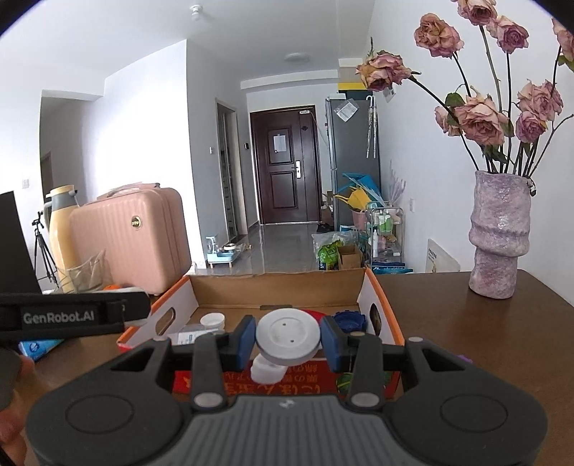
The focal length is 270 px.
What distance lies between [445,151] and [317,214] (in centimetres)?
376.7

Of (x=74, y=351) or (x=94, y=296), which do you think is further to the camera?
(x=74, y=351)

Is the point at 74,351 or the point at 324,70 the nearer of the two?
the point at 74,351

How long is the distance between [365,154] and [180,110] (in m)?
2.106

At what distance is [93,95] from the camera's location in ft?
7.534

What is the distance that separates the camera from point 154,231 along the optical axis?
1.640 ft

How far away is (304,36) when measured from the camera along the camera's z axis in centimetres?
241.0

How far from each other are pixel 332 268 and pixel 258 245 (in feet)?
4.924

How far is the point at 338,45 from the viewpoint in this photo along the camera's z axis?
2504mm

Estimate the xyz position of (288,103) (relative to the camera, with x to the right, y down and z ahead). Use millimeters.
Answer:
(14, -2771, 4165)

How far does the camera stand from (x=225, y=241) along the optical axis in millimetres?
3620

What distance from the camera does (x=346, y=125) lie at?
2.663 metres

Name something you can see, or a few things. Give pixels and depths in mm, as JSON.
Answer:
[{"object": "dark wooden table", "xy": [484, 341], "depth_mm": 309}, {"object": "small white lid", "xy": [212, 320], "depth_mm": 417}]

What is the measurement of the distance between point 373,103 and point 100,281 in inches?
118.55

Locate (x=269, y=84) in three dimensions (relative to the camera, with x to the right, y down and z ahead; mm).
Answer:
(-315, -3016, 3901)

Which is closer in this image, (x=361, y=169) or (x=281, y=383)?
(x=281, y=383)

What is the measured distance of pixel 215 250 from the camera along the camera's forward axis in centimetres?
303.8

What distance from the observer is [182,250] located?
0.600 metres
